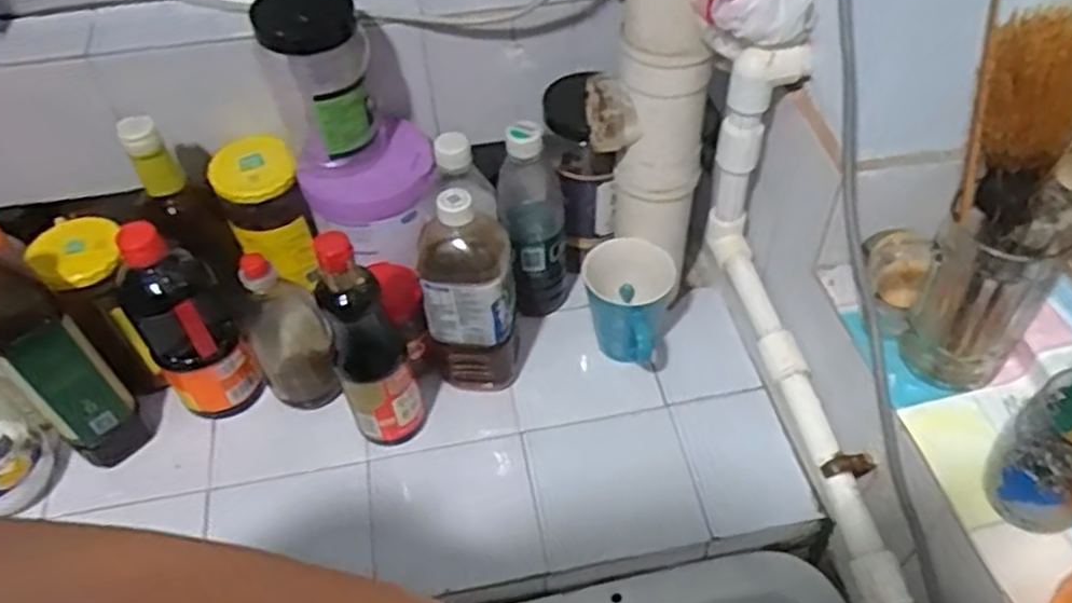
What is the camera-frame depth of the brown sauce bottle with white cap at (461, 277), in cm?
75.7
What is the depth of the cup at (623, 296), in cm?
80.7
